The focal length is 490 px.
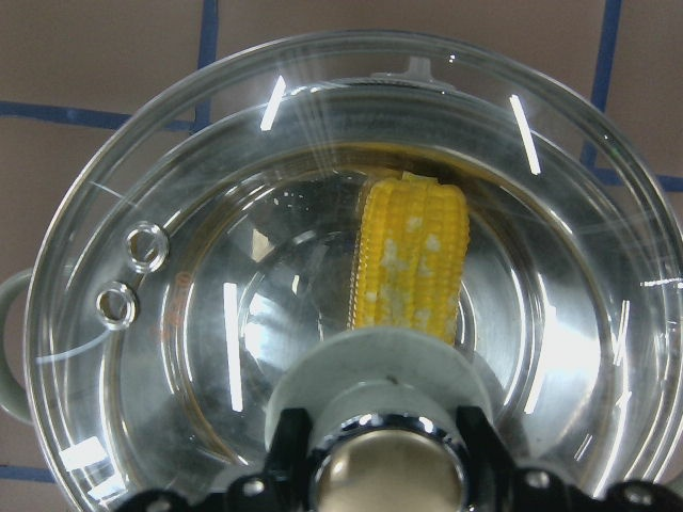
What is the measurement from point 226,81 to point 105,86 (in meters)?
0.15

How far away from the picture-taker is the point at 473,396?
0.15 meters

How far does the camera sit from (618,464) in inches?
7.99

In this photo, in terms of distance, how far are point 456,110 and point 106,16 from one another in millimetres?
224

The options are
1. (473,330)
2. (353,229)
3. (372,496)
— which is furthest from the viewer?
(473,330)

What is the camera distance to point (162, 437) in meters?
0.22

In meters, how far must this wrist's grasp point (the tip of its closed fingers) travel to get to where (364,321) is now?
0.08

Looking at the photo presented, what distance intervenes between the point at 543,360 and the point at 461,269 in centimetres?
6.4

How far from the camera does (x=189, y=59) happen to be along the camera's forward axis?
0.958 ft

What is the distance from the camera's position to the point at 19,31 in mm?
288

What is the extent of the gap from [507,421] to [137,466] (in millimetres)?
179

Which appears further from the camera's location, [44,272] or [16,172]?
[16,172]

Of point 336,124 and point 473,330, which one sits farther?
point 473,330

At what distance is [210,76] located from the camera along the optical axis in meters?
0.18

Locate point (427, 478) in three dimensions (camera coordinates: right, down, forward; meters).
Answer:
(0.020, 0.057, 0.124)

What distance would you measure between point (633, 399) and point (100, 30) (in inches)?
13.19

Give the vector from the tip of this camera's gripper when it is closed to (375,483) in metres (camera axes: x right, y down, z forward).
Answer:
(-0.004, -0.002, -0.036)

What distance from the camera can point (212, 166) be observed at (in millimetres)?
196

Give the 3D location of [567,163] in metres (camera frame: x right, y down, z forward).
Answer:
(0.085, -0.034, 0.191)

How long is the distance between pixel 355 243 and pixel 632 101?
0.20 m

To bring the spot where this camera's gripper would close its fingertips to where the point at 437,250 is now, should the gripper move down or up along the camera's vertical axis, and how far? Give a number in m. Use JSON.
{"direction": "up", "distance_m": 0.061}

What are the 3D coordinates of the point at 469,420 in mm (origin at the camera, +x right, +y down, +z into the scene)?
(35, 49, 144)

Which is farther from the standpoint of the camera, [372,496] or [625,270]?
[625,270]

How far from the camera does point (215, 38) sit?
0.954 feet

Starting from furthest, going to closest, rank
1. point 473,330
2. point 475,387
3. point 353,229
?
1. point 473,330
2. point 353,229
3. point 475,387

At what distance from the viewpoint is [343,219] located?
0.801ft

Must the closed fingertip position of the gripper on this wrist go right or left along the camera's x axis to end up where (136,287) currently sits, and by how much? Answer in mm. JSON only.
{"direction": "left", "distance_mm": 97}
